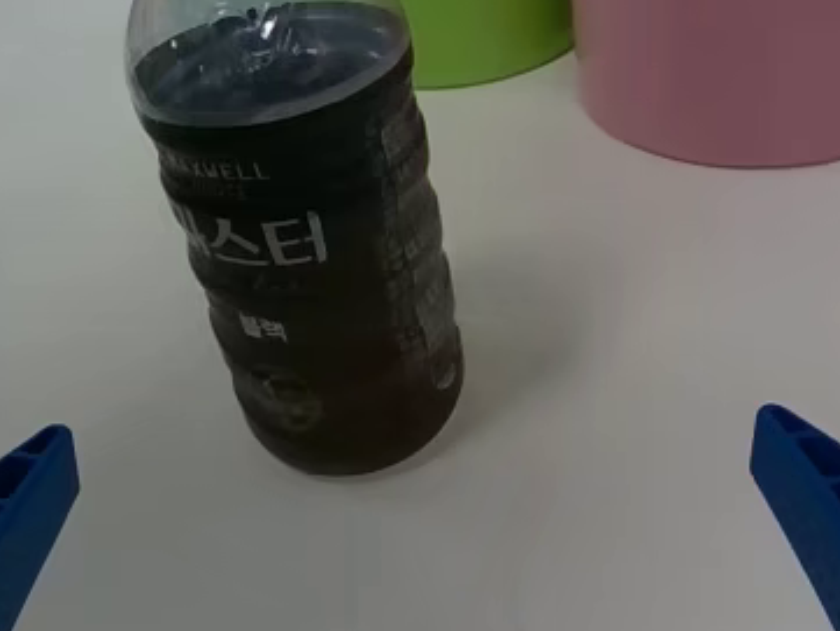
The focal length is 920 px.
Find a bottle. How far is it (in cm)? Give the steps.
Pixel: (278, 96)
Edges: (156, 145), (415, 100)
Span in the image = √((415 - 156)² + (145 - 100)²) = 263 px
Real span ≈ 6.2 cm
Depth = focal length · real span / span in the image = 920 · 6.2 / 263 = 21.7 cm
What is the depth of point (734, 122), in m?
0.356
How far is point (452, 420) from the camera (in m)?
0.280
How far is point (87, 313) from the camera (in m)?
0.352
